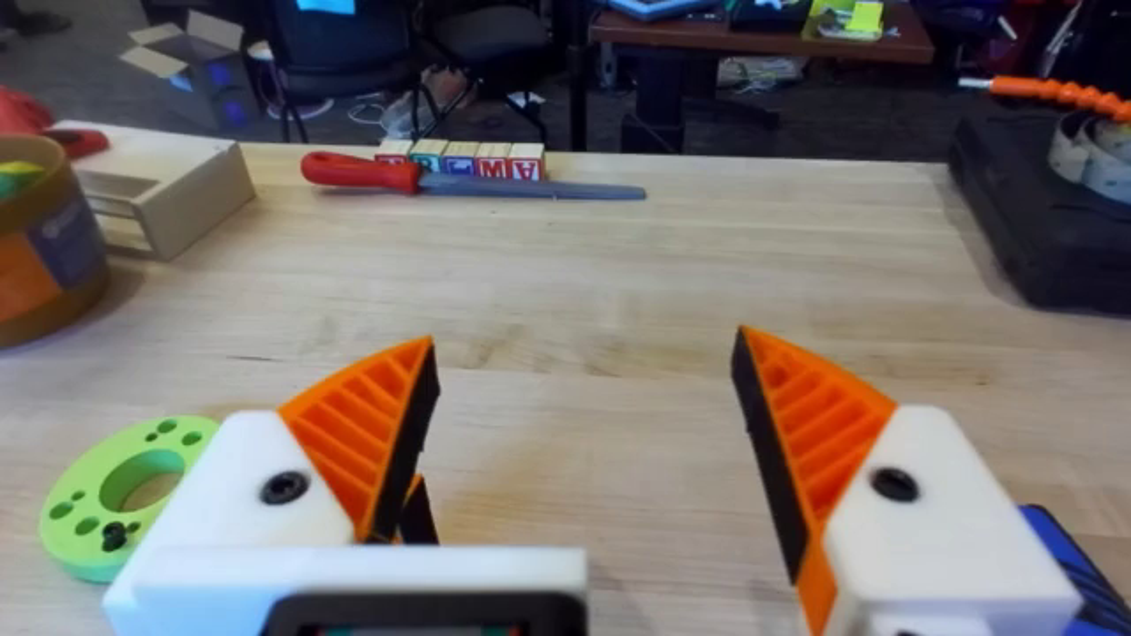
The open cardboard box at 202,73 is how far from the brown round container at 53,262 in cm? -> approx. 291.6 centimeters
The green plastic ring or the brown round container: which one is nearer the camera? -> the green plastic ring
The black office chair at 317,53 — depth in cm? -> approx. 202.0 centimeters
